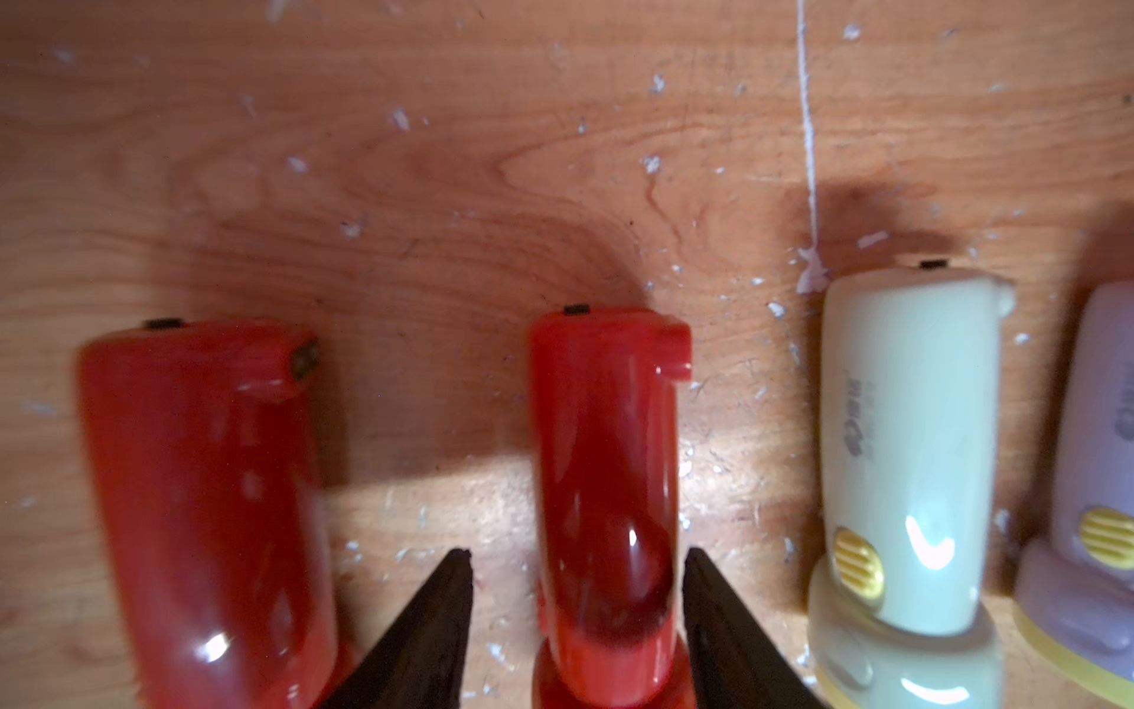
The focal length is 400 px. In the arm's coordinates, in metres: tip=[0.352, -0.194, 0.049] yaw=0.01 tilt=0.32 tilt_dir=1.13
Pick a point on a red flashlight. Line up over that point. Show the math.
Red flashlight: pixel (603, 467)
Spot straight below the gripper: (574, 567)
Gap right in the image ≈ 0.005 m
Gap up in the image ≈ 0.027 m
Image right, in the arm's axes = (cos(yaw), sin(yaw)) = (cos(0.01), sin(0.01)) = (1.000, 0.010)
Image up, in the arm's axes = (-sin(yaw), cos(yaw)) = (-0.010, 1.000)
Move = gap right × image right + gap up × image up = 0.005 × (1.000, 0.010) + 0.027 × (-0.010, 1.000) = (0.005, 0.027) m
Goal = tip + move = (0.352, -0.194) + (0.005, 0.027) = (0.357, -0.167) m
Length of the move = √(0.005² + 0.027²) = 0.027 m
Lined up to begin with (within 0.02 m)? 0.027 ≥ 0.02, so no
